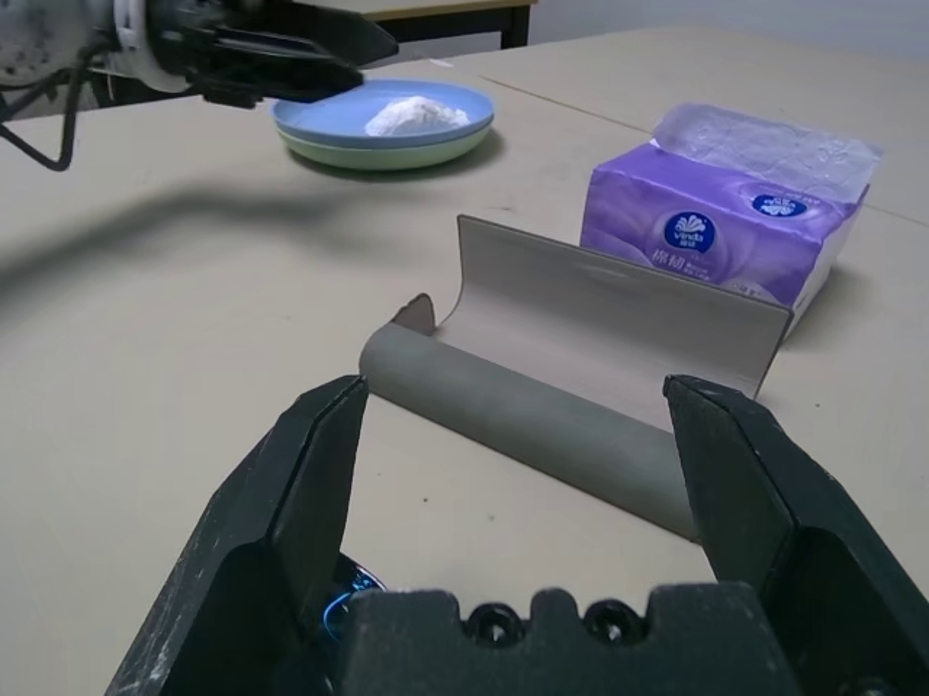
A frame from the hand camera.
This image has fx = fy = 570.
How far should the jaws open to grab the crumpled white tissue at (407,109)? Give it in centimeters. around 3.0 centimeters
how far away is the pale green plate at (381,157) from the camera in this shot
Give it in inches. around 17.2 inches
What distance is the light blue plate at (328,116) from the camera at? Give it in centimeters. around 54.0 centimeters
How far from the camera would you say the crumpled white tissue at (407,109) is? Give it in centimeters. around 44.3 centimeters
